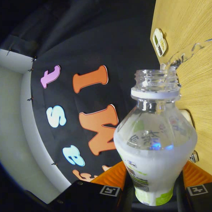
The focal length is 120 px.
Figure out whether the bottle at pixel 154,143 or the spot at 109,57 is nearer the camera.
The bottle at pixel 154,143
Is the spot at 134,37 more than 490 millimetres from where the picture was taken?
Yes
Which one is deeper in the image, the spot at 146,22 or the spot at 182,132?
The spot at 146,22
